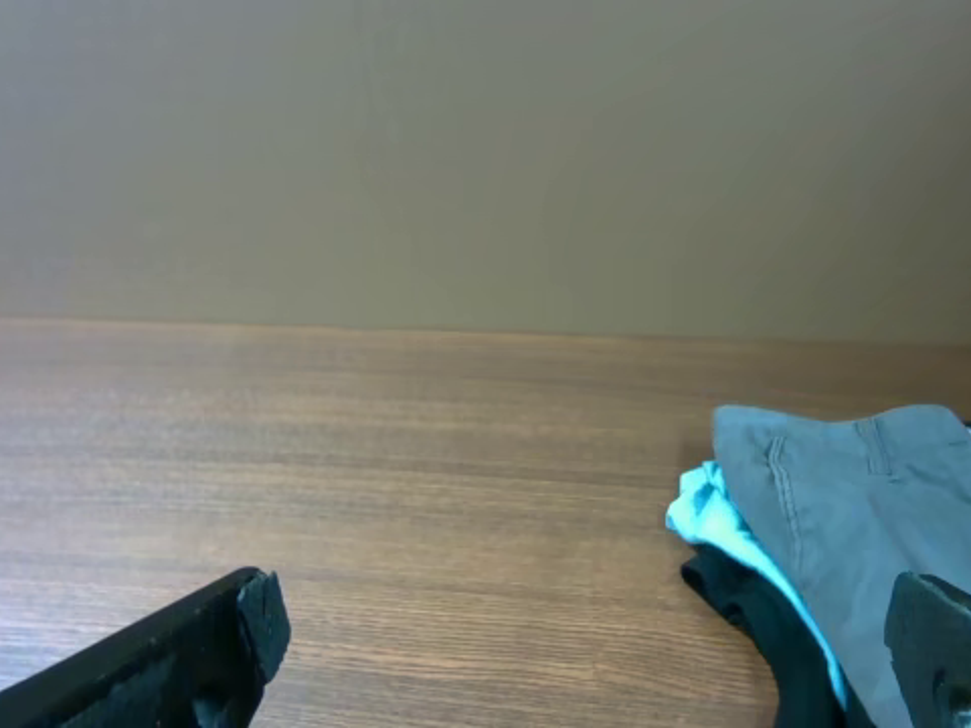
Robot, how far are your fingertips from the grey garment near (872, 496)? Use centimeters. about 29.2 centimeters
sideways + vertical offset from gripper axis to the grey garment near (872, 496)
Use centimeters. right by 14.8 centimeters and down by 13.5 centimeters
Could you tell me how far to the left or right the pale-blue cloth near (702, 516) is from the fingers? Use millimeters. right by 63 millimeters
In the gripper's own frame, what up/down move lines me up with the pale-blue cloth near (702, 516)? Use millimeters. down by 159 millimeters
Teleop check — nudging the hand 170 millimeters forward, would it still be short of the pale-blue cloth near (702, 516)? yes
